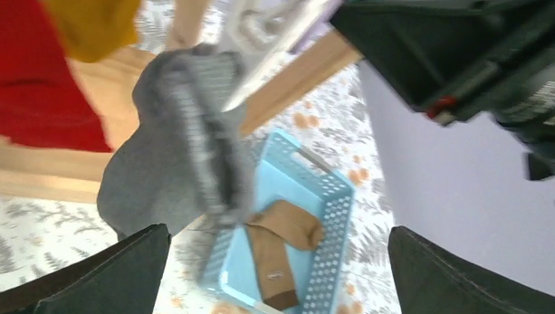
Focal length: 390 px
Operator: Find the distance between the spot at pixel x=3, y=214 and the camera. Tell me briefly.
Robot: Estimated at 18.4 in.
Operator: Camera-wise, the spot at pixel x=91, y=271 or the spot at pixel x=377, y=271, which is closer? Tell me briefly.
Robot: The nearer one is the spot at pixel x=91, y=271.
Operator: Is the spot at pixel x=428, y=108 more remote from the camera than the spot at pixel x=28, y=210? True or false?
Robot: false
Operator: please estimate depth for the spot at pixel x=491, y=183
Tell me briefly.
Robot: I'd say 32.1 in.
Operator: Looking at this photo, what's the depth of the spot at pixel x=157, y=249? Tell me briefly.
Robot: Roughly 5.3 in from the viewpoint.
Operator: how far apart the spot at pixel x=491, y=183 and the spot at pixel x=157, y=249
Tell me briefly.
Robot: I'd say 33.3 in.
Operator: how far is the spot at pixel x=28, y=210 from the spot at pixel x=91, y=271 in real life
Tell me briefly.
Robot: I get 18.7 in.
